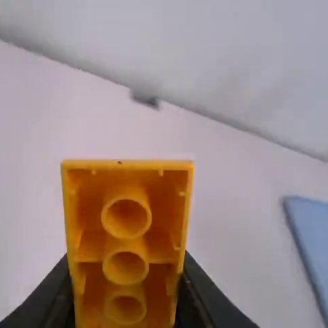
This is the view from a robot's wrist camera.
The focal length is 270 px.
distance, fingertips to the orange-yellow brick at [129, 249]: 2.5 centimeters.
